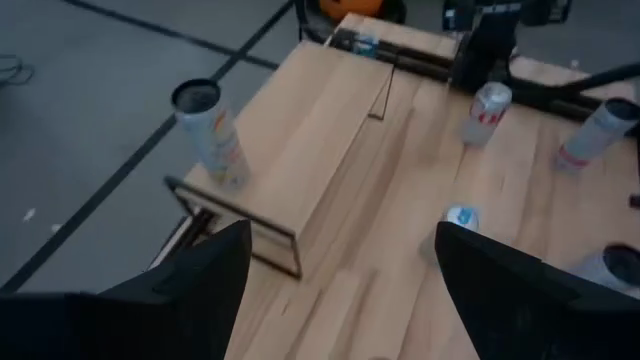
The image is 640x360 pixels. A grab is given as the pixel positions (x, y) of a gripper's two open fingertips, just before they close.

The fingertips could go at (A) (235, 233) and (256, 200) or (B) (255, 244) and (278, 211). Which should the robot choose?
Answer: B

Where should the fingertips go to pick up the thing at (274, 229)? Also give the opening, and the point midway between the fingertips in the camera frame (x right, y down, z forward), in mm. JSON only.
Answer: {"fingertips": [[271, 240], [281, 222]], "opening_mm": 29, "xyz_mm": [-60, 63, 427]}

